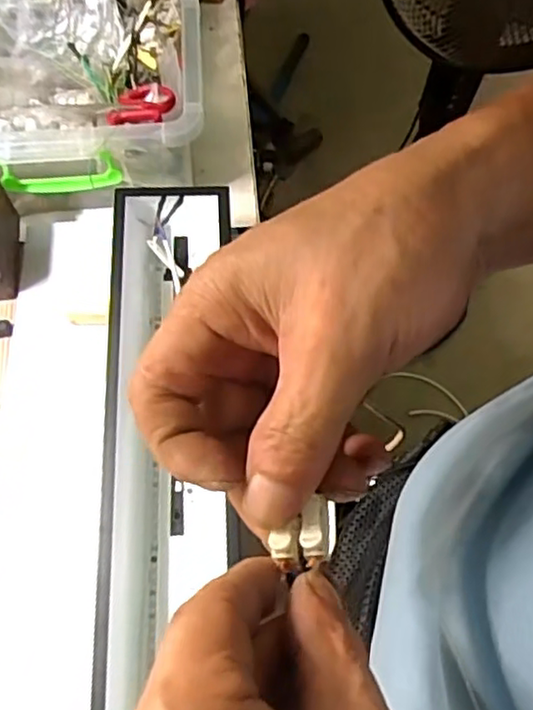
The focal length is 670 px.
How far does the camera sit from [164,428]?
0.210 m

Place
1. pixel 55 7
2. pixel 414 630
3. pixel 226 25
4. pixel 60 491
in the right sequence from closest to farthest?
pixel 414 630
pixel 60 491
pixel 55 7
pixel 226 25

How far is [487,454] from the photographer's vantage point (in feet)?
0.792

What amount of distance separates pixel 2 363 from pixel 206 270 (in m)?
0.463

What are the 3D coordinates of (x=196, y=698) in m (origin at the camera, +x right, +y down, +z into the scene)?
(-0.015, 0.073, 0.139)

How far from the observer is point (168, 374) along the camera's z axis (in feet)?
0.690

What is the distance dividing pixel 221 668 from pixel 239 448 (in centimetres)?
8.4

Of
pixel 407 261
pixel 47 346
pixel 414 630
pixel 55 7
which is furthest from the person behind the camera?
pixel 55 7

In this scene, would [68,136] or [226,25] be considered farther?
[226,25]

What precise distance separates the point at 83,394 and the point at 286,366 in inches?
16.72

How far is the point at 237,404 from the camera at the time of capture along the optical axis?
22.4 cm

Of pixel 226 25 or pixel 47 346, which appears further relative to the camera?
pixel 226 25

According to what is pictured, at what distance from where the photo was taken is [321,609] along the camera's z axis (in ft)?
0.610

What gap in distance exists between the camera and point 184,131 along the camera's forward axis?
24.07 inches

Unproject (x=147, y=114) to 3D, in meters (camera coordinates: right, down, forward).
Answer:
(-0.110, -0.224, 0.634)

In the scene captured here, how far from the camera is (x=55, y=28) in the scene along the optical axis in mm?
718

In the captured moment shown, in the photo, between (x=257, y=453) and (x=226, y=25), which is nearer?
(x=257, y=453)

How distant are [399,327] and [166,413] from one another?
0.078m

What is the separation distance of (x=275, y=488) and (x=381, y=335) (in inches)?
2.19

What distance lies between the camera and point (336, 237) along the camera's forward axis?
0.623ft

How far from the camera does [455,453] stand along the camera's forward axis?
0.283m

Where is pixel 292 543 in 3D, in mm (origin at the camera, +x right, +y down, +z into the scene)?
(8, 58, 203)

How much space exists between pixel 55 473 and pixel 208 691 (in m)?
0.447
